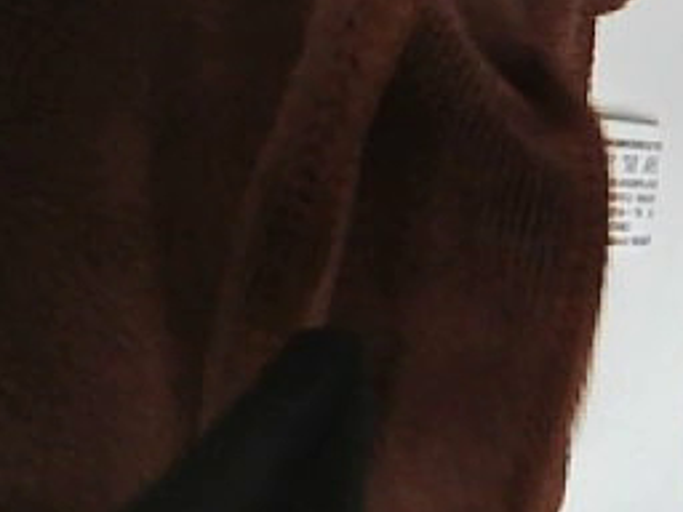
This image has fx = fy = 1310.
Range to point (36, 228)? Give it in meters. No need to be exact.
approximately 0.19 m
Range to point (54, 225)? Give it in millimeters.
approximately 192 mm
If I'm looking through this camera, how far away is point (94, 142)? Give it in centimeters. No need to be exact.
approximately 19 cm
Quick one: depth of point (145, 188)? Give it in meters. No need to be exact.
approximately 0.20 m
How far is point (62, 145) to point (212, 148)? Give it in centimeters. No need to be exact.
approximately 2 cm
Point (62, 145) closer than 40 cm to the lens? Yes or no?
yes
